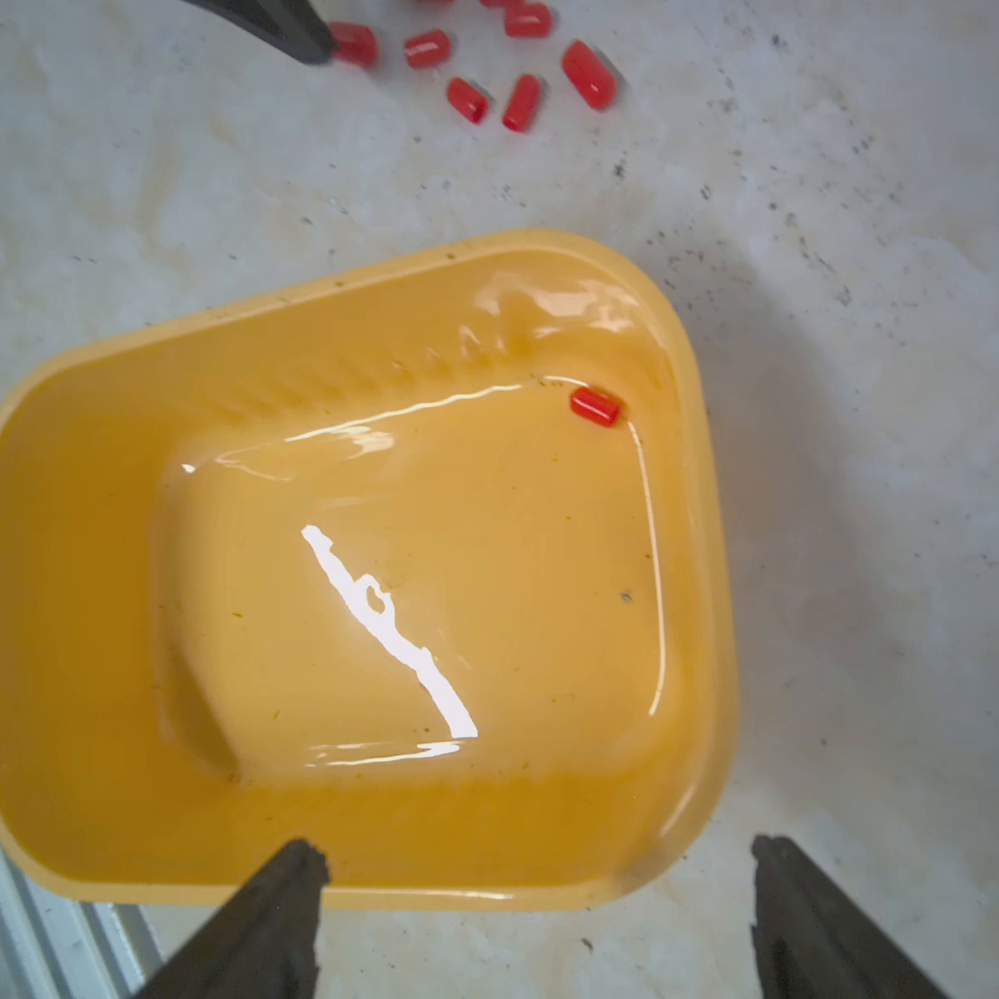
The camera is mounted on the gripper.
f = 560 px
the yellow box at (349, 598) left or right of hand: Left.
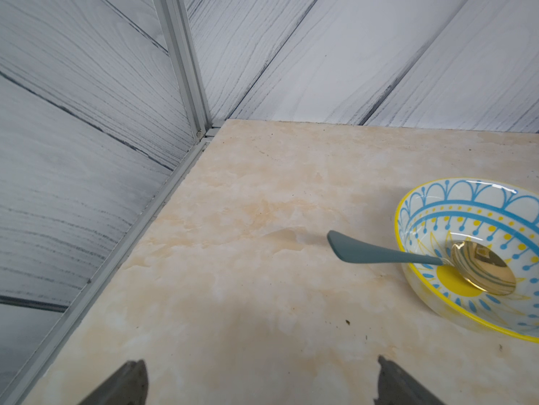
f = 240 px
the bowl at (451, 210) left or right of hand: Right.
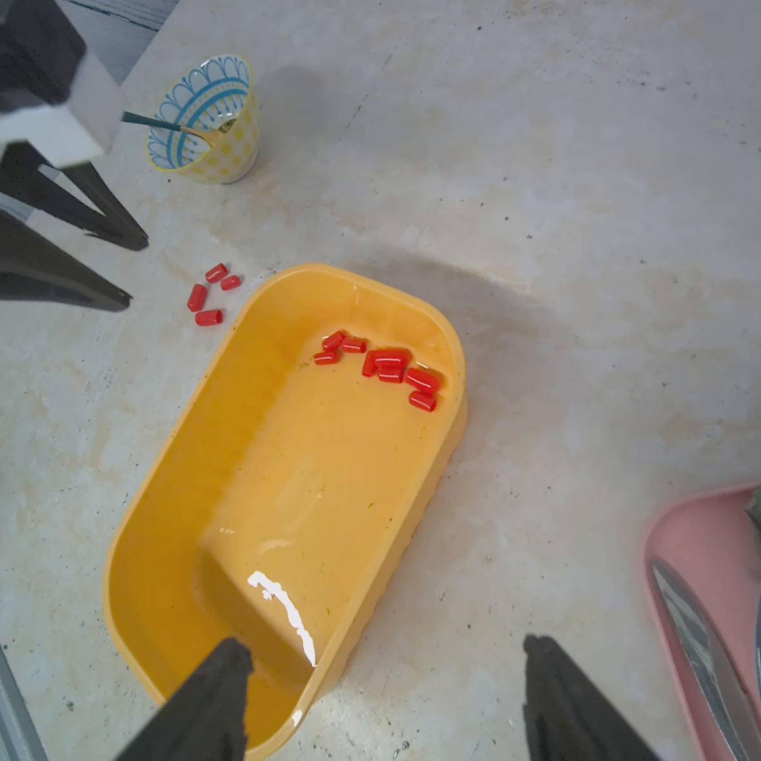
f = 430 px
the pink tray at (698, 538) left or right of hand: Right.
